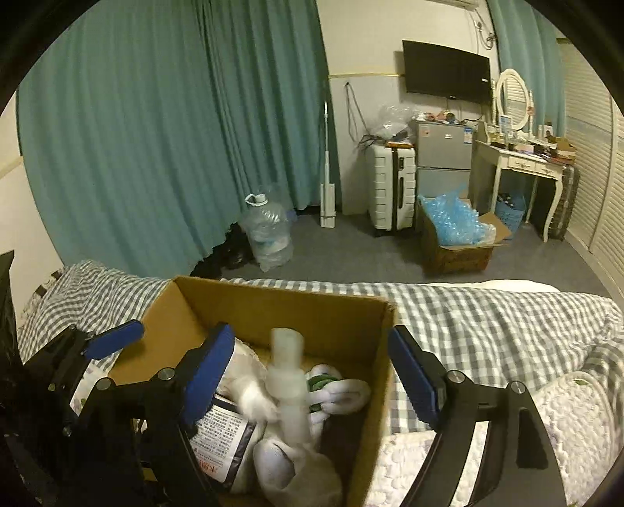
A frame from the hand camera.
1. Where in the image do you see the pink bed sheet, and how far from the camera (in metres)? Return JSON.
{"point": null, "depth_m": null}
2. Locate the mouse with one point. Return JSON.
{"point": null}
3. How far from point (435,350) is the grey checked sheet at pixel (488,320)? I need it in metres. Return JSON.
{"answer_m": 0.096}
4. In this image, which is closer: point (187,312) or point (252,93)? Return JSON.
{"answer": "point (187,312)"}
5. At which pixel can you see a grey-white cloth, and how far away, in metres? Return JSON.
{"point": [296, 468], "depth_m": 0.119}
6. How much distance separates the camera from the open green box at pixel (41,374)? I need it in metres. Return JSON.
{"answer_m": null}
7. In terms of depth, which comes first from the camera: point (285,183) or point (496,367)? Return JSON.
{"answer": "point (496,367)"}
